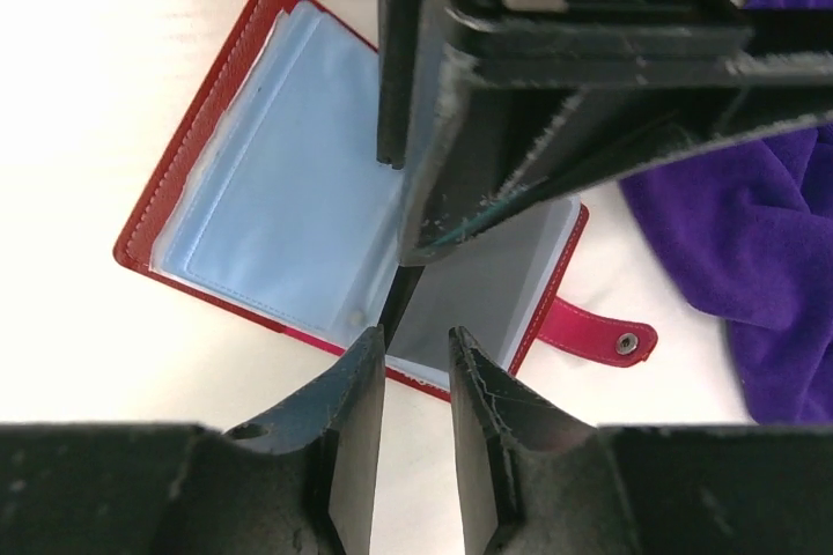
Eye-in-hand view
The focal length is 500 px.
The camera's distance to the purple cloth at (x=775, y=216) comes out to 248 millimetres.
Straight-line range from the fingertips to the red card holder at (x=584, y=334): 105 millimetres.
